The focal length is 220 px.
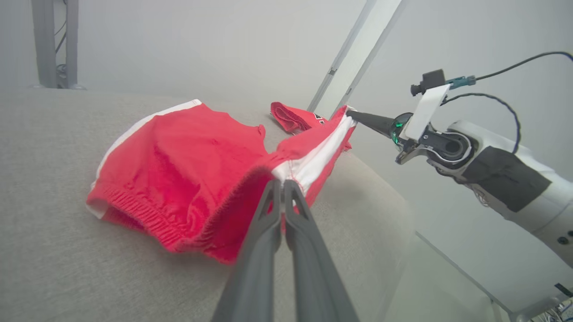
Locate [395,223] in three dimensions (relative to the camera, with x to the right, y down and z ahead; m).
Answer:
(0.206, 0.127, 0.411)

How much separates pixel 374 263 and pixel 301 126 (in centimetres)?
30.0

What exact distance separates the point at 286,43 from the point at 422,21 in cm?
57.9

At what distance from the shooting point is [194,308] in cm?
16.0

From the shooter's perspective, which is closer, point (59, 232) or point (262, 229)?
point (262, 229)

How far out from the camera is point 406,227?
1.389 feet

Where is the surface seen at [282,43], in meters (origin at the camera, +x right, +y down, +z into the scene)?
(-0.012, -0.408, 0.794)

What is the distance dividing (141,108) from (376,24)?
39.78 inches

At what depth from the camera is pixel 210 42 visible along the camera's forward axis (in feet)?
2.074

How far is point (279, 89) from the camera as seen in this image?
94.6 cm

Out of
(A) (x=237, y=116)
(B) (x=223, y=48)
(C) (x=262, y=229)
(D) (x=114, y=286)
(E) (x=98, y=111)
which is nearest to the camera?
(C) (x=262, y=229)

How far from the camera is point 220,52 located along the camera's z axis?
0.673 m

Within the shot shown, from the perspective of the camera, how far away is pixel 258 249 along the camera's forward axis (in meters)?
0.067

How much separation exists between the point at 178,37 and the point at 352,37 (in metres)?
0.770

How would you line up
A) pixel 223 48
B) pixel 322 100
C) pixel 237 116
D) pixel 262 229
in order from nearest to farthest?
pixel 262 229
pixel 237 116
pixel 223 48
pixel 322 100

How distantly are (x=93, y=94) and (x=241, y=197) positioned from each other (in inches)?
13.78

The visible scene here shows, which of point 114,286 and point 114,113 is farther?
point 114,113

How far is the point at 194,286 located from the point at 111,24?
0.582 meters

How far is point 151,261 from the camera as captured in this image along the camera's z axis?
169mm

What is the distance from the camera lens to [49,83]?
1.466ft

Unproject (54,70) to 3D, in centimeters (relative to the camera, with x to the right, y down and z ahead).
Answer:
(-49.1, -18.3, 44.3)

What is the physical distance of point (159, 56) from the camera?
57.1 centimetres
